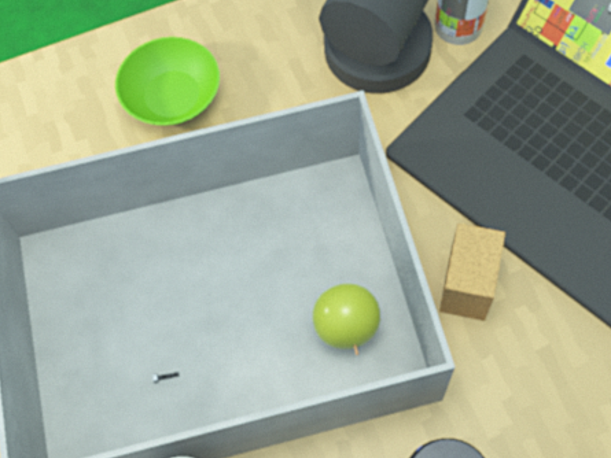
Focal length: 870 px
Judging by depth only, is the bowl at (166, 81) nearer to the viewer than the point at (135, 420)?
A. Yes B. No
B
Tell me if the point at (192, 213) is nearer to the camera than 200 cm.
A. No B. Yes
B
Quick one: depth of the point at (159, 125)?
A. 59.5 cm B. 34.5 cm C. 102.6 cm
C
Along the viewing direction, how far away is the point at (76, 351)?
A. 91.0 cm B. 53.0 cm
A
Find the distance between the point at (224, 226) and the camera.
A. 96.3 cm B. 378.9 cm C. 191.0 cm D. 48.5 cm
A
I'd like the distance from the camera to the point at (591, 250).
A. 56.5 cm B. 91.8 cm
B
